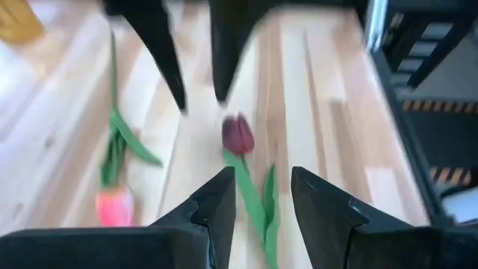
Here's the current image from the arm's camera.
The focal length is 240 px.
the tulip at (x=238, y=134) less than 10 centimeters from the end effector fingertips
True or false?
Answer: false
